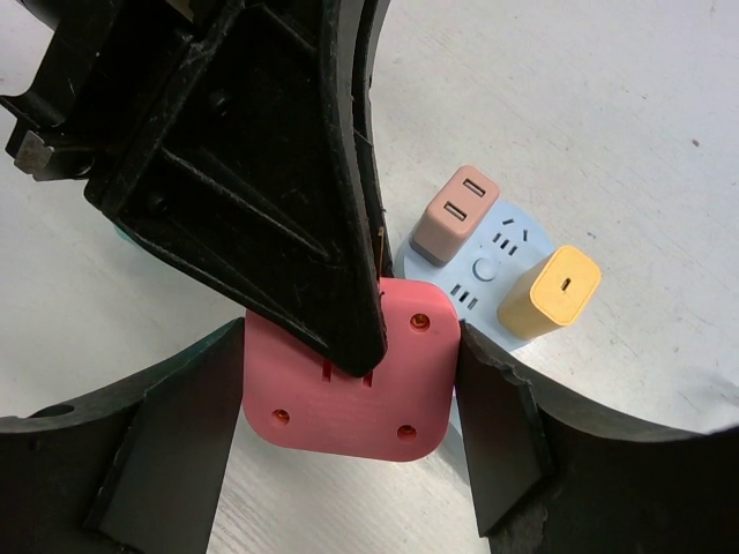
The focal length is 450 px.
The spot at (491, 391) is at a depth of 10.4 cm.
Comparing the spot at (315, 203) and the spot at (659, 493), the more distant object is the spot at (315, 203).
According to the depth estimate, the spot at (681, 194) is 34.8 cm from the camera.
